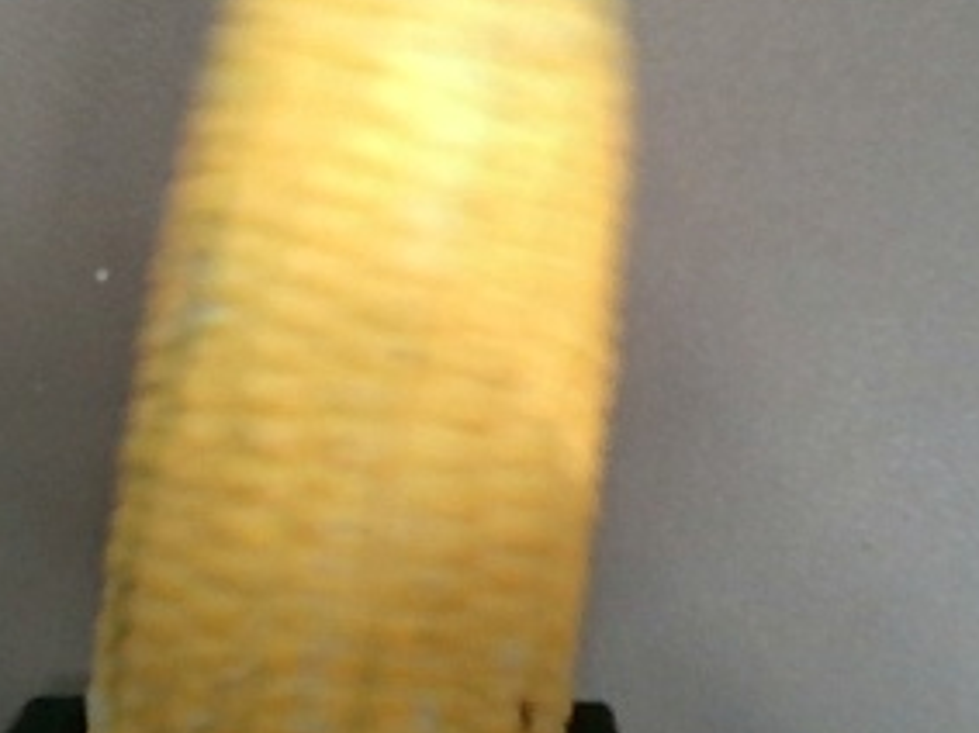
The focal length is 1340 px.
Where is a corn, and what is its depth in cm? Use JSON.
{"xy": [358, 478], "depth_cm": 12.4}
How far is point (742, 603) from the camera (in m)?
0.165
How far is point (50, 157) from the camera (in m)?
0.149
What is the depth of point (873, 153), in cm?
15.5
